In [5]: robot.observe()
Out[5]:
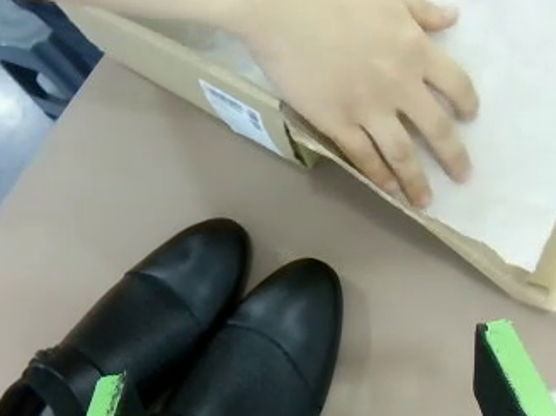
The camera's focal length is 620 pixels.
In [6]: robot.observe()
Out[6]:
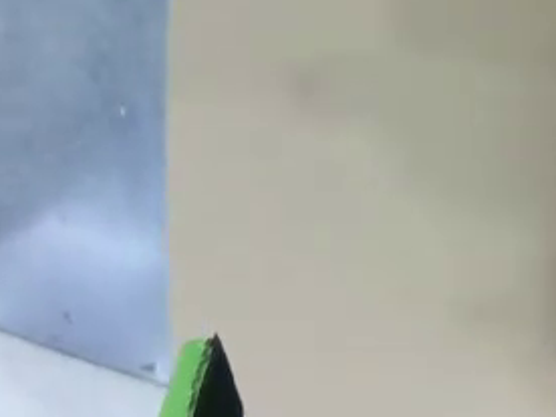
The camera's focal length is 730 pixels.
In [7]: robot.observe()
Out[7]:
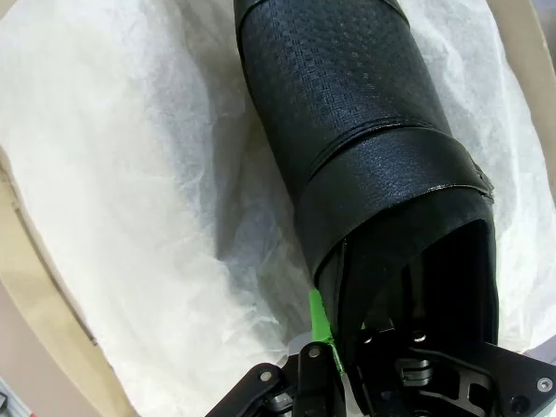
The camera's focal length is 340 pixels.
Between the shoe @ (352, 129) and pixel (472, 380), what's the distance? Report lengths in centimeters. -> They're about 8.3 centimetres apart.
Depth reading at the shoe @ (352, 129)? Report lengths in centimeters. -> 9.8 centimetres or so.
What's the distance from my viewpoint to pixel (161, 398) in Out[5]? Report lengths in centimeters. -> About 40.2 centimetres from the camera.
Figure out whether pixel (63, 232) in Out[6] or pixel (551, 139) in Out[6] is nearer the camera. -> Should be pixel (551, 139) in Out[6].
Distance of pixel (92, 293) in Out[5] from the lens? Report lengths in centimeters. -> Its depth is about 47.6 centimetres.
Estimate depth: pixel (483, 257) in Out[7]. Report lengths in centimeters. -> Somewhere near 9.4 centimetres.
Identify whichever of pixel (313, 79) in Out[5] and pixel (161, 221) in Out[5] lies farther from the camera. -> I'd go with pixel (161, 221) in Out[5].
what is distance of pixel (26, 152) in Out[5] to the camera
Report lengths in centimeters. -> 161.3 centimetres.
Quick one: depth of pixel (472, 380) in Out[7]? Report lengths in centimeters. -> 7.8 centimetres, roughly.
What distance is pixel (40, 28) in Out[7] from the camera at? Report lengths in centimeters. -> Close to 13.7 centimetres.
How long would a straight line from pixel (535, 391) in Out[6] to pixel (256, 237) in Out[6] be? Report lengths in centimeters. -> approx 20.1 centimetres
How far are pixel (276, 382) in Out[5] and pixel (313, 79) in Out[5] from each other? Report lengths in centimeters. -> Just about 19.3 centimetres.
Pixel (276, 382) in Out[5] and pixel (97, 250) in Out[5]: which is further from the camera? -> Pixel (97, 250) in Out[5].
